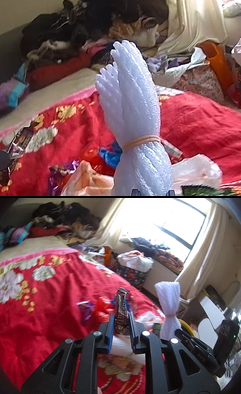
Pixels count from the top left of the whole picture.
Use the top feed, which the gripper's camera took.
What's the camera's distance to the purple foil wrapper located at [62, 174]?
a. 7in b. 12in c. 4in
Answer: b
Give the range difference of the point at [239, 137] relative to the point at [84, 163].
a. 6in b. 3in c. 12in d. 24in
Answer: b
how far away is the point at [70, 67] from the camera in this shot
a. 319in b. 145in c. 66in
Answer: c
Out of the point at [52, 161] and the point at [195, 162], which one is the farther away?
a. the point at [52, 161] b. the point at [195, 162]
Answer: a
